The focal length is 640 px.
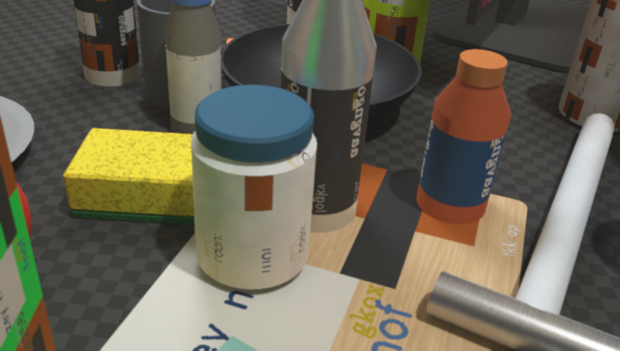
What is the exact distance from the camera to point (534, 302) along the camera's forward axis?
35.8 centimetres

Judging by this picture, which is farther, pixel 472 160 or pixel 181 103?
pixel 181 103

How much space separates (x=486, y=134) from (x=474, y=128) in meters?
0.010

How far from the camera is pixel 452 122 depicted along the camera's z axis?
1.367 feet

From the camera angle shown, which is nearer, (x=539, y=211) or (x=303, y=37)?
(x=303, y=37)

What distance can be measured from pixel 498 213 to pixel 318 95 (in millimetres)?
176

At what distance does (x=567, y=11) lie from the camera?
32.63 inches

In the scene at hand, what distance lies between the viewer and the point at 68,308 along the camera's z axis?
368mm

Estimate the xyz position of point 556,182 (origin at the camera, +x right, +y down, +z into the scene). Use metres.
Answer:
(0.195, 0.005, 0.509)

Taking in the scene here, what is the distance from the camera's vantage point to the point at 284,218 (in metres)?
0.358

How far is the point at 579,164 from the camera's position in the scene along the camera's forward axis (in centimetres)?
48.4

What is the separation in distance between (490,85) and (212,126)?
0.600ft

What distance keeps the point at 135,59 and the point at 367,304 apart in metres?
0.350

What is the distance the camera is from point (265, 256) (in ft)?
1.206

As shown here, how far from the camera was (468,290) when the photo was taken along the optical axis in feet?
1.184

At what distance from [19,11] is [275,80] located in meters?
0.342

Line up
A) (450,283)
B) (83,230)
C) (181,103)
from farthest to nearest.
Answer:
1. (181,103)
2. (83,230)
3. (450,283)

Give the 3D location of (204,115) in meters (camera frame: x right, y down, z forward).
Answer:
(-0.056, -0.032, 0.344)

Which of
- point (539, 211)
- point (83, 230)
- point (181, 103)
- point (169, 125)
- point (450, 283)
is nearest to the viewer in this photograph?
point (450, 283)

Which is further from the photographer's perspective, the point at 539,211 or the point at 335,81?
the point at 539,211

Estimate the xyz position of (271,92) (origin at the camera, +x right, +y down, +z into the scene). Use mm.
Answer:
(-22, -48, 372)

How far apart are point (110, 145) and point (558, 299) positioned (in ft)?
1.003

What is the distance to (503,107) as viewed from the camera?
416 mm
